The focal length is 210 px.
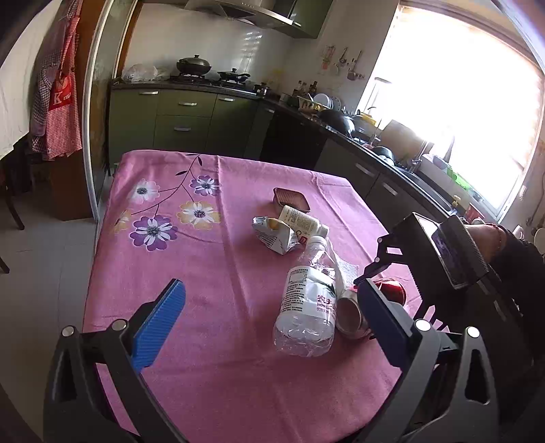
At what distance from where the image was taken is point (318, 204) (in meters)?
0.484

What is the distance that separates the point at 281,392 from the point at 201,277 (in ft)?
0.536

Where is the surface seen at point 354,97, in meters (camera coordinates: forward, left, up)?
(1.440, -0.710, 1.065)

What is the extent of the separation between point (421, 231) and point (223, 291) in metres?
0.223

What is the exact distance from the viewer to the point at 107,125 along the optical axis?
3.602 feet

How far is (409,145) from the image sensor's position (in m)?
1.097

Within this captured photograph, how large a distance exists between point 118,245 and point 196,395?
209 millimetres

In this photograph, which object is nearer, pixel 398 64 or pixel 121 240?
pixel 121 240

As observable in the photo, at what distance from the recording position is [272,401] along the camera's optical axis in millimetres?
151

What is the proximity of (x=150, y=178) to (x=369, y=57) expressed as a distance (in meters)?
1.903

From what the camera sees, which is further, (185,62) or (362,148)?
(185,62)

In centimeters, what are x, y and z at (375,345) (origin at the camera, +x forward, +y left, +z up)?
(23.1, -14.7, -17.1)

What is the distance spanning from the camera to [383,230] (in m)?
0.500

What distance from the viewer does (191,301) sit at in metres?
0.213

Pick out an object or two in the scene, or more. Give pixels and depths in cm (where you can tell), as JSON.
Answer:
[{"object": "crumpled carton", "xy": [276, 235], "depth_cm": 31.1}, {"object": "small white bottle", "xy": [301, 218], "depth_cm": 33.1}, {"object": "kitchen counter", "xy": [344, 140], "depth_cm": 102.2}, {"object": "table", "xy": [170, 273], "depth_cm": 23.1}, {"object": "small pink tray", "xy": [291, 198], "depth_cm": 42.5}, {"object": "clear Nongfu Spring water bottle", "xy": [308, 307]}]

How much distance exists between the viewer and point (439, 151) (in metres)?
1.017

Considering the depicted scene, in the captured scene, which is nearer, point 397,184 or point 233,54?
point 397,184

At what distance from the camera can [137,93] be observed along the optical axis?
106.8 centimetres
